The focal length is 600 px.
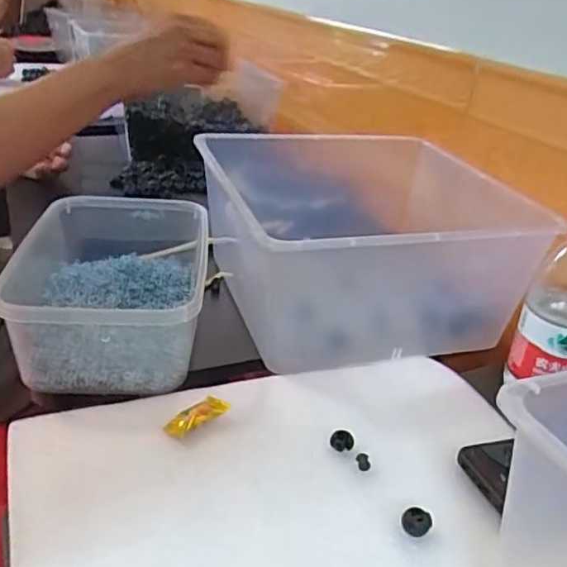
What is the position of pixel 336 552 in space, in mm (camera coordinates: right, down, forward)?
(33, 168, 375)

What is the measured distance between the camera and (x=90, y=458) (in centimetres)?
43.2

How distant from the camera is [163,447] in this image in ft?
1.461

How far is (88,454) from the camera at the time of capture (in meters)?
0.435

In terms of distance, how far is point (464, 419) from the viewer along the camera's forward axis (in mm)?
479

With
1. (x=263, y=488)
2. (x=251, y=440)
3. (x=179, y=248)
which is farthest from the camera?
(x=179, y=248)

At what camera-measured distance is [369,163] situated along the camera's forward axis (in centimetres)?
78.6

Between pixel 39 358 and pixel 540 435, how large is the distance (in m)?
0.393

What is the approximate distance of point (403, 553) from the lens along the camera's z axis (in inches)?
14.85

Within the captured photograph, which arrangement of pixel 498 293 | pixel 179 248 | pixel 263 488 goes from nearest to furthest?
pixel 263 488 < pixel 498 293 < pixel 179 248

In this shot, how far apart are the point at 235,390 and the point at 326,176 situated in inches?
16.43

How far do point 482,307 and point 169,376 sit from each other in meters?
0.321

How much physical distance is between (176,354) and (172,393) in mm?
34

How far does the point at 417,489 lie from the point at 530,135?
388mm

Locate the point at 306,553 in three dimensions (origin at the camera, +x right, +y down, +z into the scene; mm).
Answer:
(14, 167, 372)

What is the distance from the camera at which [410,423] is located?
48.0 centimetres

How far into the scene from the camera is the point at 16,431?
0.447m

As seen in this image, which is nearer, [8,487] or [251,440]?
[8,487]

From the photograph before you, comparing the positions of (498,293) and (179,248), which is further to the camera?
(179,248)

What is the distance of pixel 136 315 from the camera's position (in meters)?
0.456

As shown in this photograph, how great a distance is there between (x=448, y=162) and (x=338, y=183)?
17.5cm

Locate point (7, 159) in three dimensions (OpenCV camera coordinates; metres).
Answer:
(-0.270, -0.122, 0.590)
